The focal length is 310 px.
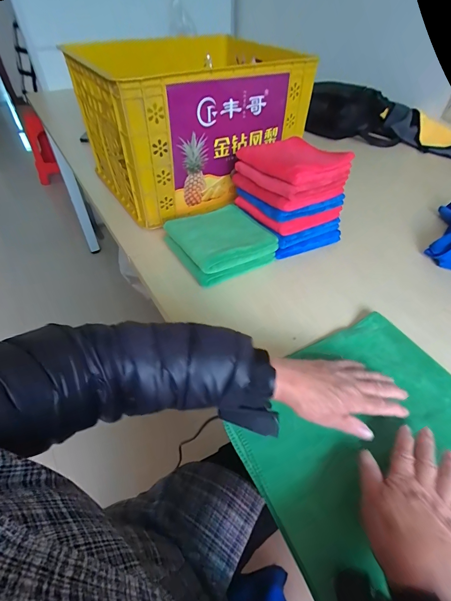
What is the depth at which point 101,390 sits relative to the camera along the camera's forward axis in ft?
0.984

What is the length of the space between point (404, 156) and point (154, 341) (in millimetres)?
1314

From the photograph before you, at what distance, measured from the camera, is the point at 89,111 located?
84.4 cm

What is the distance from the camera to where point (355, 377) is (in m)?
0.393

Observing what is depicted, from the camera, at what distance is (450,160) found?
3.860ft

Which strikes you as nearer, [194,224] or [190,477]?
[190,477]

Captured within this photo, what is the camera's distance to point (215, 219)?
25.95 inches

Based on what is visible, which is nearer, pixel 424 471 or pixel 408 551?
pixel 408 551

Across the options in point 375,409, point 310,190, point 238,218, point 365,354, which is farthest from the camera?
point 238,218

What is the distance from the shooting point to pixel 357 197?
81.6 cm

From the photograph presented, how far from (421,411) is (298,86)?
755mm

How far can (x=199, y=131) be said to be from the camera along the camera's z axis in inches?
26.36

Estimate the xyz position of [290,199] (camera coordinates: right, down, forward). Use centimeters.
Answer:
(12.3, -19.3, 59.2)

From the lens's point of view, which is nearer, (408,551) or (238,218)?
(408,551)

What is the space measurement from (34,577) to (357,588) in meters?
0.248

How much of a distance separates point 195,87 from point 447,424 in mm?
714

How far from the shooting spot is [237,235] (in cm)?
61.3

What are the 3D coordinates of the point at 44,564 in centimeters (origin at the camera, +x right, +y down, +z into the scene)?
(-8.7, 12.7, 14.9)

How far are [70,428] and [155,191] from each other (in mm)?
535

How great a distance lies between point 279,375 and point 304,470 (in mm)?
121

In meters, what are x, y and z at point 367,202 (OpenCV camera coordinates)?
(0.371, -0.257, 0.814)

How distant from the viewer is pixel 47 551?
6.10 inches

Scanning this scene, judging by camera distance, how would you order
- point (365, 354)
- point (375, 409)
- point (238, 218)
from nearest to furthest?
point (375, 409) < point (365, 354) < point (238, 218)
